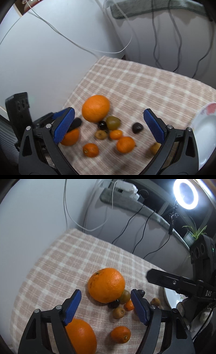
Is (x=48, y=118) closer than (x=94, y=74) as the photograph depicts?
Yes

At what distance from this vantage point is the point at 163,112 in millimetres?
145

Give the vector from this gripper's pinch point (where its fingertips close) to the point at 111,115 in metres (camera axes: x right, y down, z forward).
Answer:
(0.006, 0.042, 0.070)

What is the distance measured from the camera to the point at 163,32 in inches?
9.03

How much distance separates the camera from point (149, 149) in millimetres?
115

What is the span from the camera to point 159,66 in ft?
1.334

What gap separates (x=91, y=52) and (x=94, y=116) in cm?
28.1

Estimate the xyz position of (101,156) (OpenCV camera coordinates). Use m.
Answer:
(-0.018, 0.172, 0.144)

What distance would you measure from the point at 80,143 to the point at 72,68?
27.3cm

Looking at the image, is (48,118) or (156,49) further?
(156,49)

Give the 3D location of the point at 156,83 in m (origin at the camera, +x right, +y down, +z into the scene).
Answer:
(0.120, -0.002, 0.187)

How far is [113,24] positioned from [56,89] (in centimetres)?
41.1

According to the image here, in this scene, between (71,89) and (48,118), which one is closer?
(48,118)

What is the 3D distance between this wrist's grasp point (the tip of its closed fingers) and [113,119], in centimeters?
5.7

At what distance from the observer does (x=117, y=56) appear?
468 millimetres

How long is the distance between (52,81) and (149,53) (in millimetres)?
472

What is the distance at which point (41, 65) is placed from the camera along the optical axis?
21.0 centimetres

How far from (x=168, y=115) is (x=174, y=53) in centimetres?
30.5

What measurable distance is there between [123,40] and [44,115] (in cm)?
54.9

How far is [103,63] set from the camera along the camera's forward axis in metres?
0.329

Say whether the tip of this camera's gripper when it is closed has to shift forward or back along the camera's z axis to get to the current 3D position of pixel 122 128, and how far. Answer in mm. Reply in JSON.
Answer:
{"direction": "forward", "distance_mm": 40}

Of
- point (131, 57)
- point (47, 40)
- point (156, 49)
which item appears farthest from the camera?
point (131, 57)

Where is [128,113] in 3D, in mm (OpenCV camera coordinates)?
(46, 68, 183)

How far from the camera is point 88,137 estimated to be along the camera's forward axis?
188 millimetres

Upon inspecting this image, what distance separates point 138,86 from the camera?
208 mm

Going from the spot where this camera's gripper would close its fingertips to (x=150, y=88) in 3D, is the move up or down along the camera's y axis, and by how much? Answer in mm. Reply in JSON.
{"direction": "up", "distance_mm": 28}

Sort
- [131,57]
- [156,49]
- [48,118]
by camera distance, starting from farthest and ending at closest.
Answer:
[131,57] > [156,49] > [48,118]
